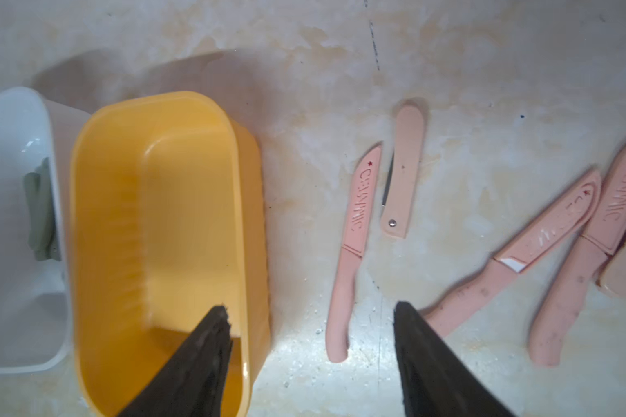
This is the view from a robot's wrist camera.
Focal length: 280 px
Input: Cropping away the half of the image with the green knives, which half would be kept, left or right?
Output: right
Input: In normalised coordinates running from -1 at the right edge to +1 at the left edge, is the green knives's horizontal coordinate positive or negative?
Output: positive
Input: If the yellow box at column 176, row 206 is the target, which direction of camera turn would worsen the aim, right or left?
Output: right
